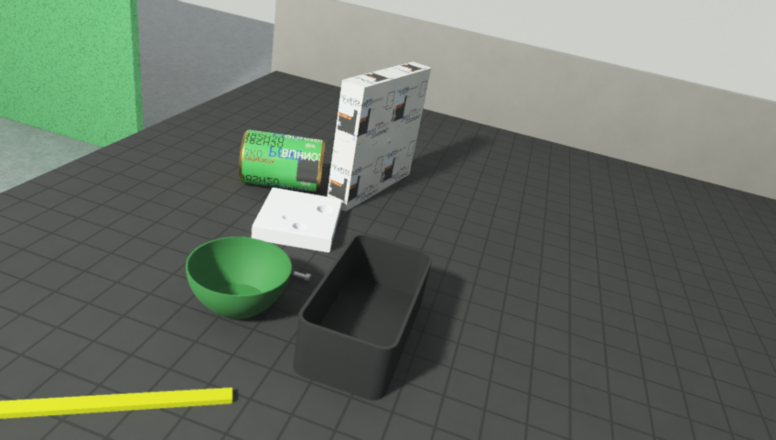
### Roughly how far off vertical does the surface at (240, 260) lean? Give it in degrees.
28

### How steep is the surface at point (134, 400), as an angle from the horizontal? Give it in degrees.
1

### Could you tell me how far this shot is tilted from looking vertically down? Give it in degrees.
61

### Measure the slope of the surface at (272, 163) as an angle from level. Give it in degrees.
73

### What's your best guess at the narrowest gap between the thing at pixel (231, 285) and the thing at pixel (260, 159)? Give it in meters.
0.18

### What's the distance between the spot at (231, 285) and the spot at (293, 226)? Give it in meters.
0.13

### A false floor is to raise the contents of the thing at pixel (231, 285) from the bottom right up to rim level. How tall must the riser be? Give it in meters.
0.04

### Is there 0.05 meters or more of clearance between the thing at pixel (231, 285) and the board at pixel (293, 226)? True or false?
True

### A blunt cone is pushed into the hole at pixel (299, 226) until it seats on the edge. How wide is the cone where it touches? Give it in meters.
0.02

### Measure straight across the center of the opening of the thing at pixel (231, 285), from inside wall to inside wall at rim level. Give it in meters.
0.10

